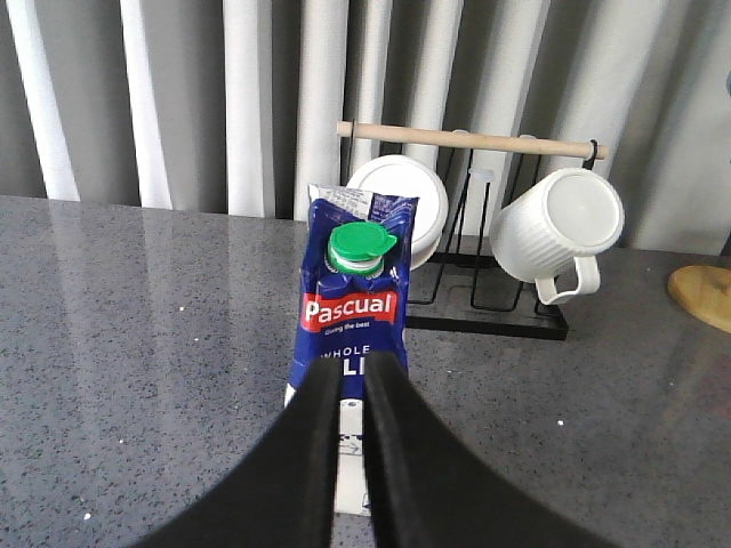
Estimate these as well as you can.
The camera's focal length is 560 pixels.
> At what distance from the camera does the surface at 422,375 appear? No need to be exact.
0.49 meters.
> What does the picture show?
A blue Pascual whole milk carton with a green cap sits on a speckled dark grey surface, in front of a black rack holding white cups.
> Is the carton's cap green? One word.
Yes
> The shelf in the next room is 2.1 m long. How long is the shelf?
The shelf is 2.1 m long.
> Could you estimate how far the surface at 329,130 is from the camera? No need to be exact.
0.63 meters.
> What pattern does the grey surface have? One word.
Speckled
